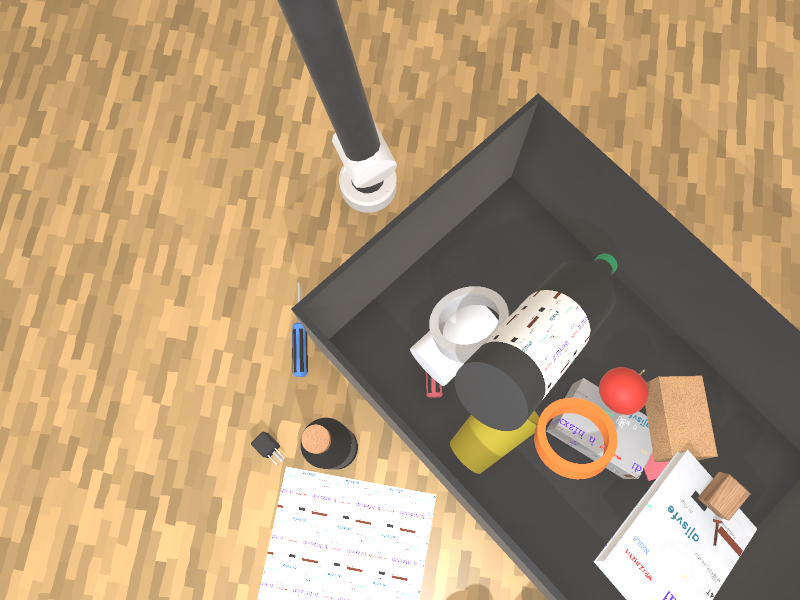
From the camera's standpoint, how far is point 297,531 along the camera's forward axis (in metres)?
0.925

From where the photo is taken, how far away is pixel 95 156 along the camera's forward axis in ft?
3.494

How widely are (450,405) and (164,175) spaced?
55.9 centimetres

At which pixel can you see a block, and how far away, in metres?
(724, 495), 0.772 metres

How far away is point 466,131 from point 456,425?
454mm

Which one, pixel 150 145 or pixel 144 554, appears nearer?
pixel 144 554

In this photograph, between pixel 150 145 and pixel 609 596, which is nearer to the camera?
pixel 609 596

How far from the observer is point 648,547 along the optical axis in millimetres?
756

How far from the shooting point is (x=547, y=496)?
0.932 metres

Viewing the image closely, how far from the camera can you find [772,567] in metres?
0.805

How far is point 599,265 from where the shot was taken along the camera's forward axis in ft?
2.827

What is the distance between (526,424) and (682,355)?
288 mm

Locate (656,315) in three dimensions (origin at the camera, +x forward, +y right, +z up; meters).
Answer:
(0.993, 0.372, -0.022)

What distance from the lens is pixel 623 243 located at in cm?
92.3

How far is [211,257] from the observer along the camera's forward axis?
1023 mm

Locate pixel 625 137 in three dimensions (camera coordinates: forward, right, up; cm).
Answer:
(106.7, 35.1, 25.3)

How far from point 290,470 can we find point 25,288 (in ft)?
1.574
